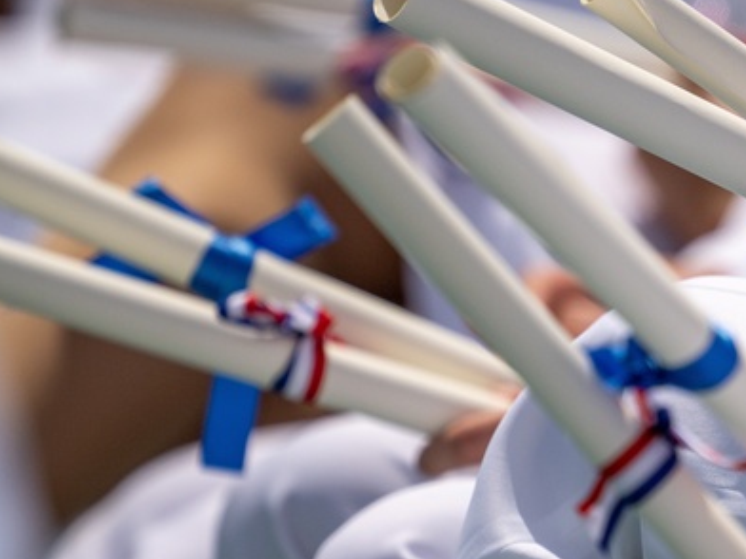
The picture puts the diploma tied with ribbon at (691, 337) at a depth of 1.49 meters.
